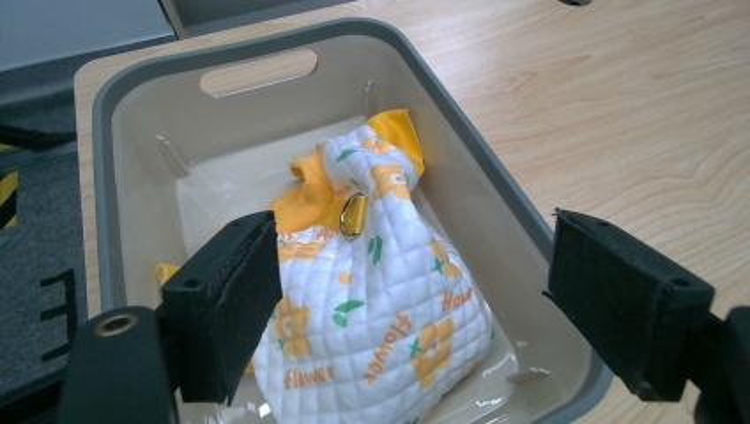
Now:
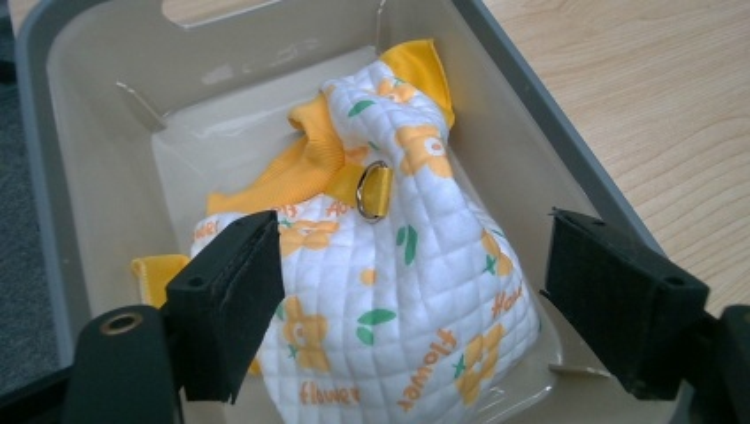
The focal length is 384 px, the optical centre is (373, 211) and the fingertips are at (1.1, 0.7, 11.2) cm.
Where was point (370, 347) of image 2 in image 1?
[343, 328]
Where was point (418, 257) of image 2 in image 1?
[383, 258]
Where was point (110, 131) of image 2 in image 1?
[148, 172]
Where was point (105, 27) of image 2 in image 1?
[156, 94]
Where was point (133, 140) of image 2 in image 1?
[163, 181]
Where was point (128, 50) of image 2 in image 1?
[169, 111]
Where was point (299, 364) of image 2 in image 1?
[286, 354]
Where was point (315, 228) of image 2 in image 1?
[306, 246]
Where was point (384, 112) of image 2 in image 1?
[363, 156]
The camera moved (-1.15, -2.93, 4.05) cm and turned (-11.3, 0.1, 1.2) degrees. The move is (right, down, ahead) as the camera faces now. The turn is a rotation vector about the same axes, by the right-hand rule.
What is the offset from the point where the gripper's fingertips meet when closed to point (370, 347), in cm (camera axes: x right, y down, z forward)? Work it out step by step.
In image 1: (343, 328)
Lens distortion: small
Corrected for the turn = (343, 328) rotated by (11.3, -0.1, -1.2) degrees = (345, 250)
Shift in y = 250 − 347 = -97 px
Pixels from centre = 250 − 211 = 39 px
Depth = (focal length × move down − pixels from centre × move ahead) / shift = (384 × (-2.93) − 39 × 4.05) / (-97) = (-1125.12 − 157.95) / (-97) = -1283.07 / (-97) = 13.2 cm
Right of the camera = (x − centre x) × depth / focal length = (370 − 373) × 13.2 / 384 = -0.1 cm
Down from the camera = (y − centre y) × depth / focal length = (347 − 211) × 13.2 / 384 = 4.7 cm
From the fingertips = (right, down, depth) − fingertips = (-0.1, 4.7, 13.2) − (1.1, 0.7, 11.2) = (-1.2, 4.0, 2.0) cm
Would the fingertips close on that exact spot? no
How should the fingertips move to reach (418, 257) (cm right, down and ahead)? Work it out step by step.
In image 1: (383, 258)
Lens distortion: small
Corrected for the turn = (383, 258) rotated by (11.3, -0.1, -1.2) degrees = (382, 182)
Shift in y = 182 − 257 = -75 px
Pixels from centre = 182 − 211 = -29 px
Depth = (focal length × move down − pixels from centre × move ahead) / shift = (384 × (-2.93) − (-29) × 4.05) / (-75) = (-1125.12 − (-117.45)) / (-75) = -1007.67 / (-75) = 13.4 cm
Right of the camera = (x − centre x) × depth / focal length = (418 − 373) × 13.4 / 384 = 1.6 cm
Down from the camera = (y − centre y) × depth / focal length = (257 − 211) × 13.4 / 384 = 1.6 cm
From the fingertips = (right, down, depth) − fingertips = (1.6, 1.6, 13.4) − (1.1, 0.7, 11.2) = (0.5, 0.9, 2.2) cm
Would the fingertips close on that exact spot? no
